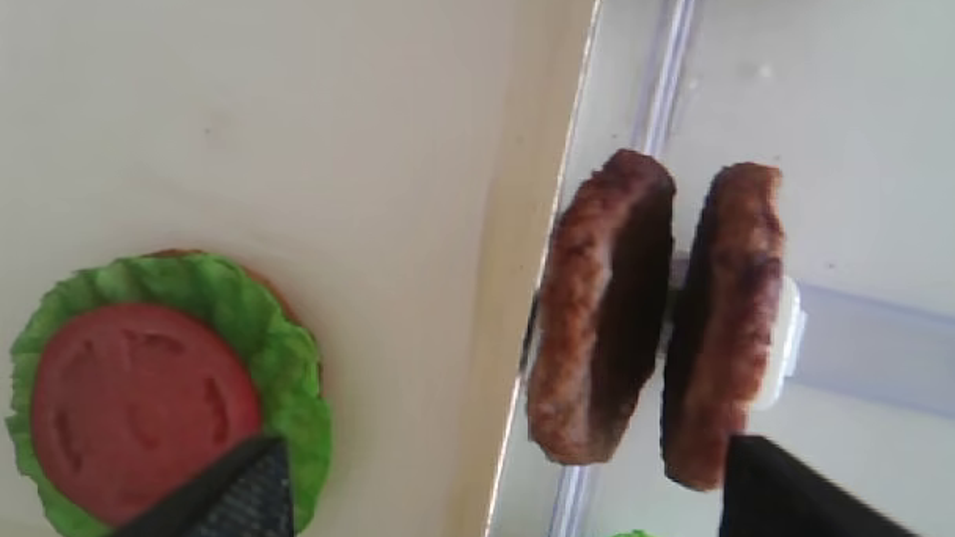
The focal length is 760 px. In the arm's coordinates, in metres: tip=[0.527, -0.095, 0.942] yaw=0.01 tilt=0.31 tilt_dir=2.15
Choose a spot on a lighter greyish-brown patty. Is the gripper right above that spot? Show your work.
Lighter greyish-brown patty: at (586, 338)
Going straight down, the gripper lands at: (549, 397)
Error right in the picture ~ 0.009 m
Error up in the picture ~ 0.015 m
Picture right, in the arm's axes = (cos(yaw), sin(yaw)) = (cos(0.01), sin(0.01)) = (1.000, 0.010)
Picture up, in the arm's axes = (-sin(yaw), cos(yaw)) = (-0.010, 1.000)
Move = error right * picture right + error up * picture up = 0.009 * (1.000, 0.010) + 0.015 * (-0.010, 1.000) = (0.009, 0.015) m
Goal = tip + move = (0.527, -0.095) + (0.009, 0.015) = (0.536, -0.080) m
Distance to move = sqrt(0.009**2 + 0.015**2) = 0.017 m
Lined up (within 0.02 m)? 0.017 < 0.02, so yes
